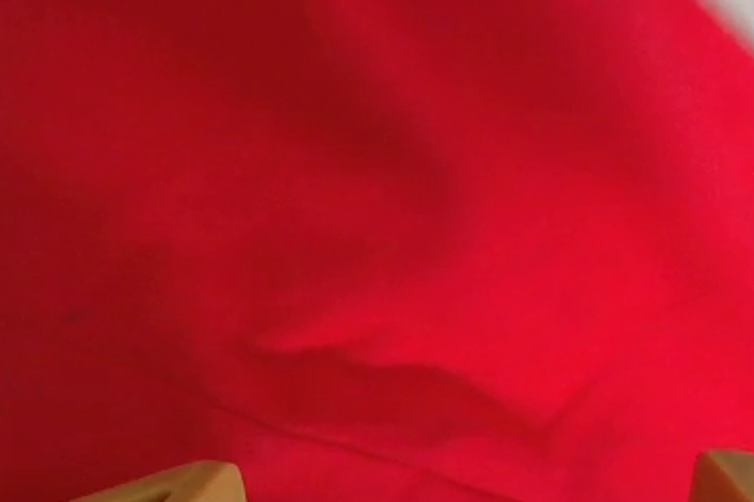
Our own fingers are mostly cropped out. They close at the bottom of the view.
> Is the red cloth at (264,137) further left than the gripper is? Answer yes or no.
Yes.
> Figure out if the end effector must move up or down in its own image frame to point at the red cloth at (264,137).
Up.
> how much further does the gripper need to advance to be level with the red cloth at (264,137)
35 mm.
